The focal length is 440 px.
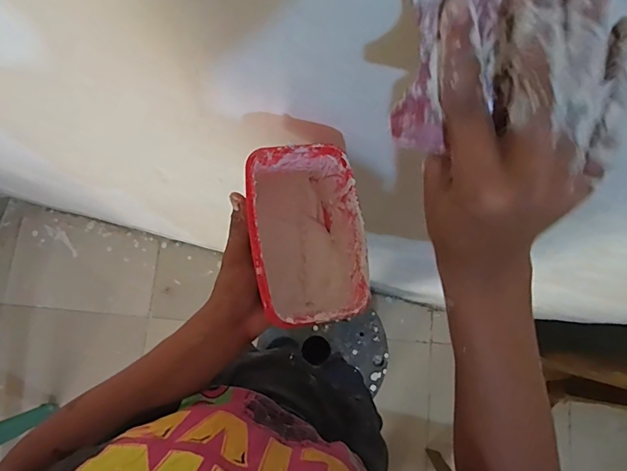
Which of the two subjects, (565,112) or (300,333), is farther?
(300,333)

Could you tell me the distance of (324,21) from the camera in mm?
276

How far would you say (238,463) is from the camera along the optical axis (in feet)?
1.036

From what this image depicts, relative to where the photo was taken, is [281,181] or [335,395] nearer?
[281,181]

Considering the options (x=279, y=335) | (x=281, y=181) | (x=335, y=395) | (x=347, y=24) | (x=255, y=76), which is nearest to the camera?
(x=347, y=24)

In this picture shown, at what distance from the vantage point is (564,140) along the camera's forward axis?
200 mm

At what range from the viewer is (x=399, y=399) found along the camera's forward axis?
59.74 inches

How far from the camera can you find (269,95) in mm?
393

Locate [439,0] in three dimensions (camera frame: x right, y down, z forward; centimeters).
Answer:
(5.8, -10.9, 20.4)

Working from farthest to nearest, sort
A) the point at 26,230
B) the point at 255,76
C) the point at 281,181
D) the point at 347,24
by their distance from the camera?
the point at 26,230 > the point at 281,181 > the point at 255,76 > the point at 347,24

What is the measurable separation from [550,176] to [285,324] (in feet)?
0.776

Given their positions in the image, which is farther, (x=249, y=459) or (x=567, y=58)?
(x=249, y=459)

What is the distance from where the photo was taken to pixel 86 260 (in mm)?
1850

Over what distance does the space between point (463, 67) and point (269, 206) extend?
28.4cm

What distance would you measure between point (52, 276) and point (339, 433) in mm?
1725

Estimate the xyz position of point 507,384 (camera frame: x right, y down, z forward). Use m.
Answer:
(0.142, 0.109, 0.322)

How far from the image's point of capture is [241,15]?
0.291 meters

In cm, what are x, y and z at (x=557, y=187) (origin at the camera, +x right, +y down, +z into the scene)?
(11.8, -2.3, 21.4)

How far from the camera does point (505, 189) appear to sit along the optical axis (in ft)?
0.683

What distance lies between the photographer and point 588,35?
18.7 cm

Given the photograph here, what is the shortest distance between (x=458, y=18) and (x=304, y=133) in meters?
0.263

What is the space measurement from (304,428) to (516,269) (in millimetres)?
253

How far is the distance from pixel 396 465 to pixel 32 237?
1.704 meters
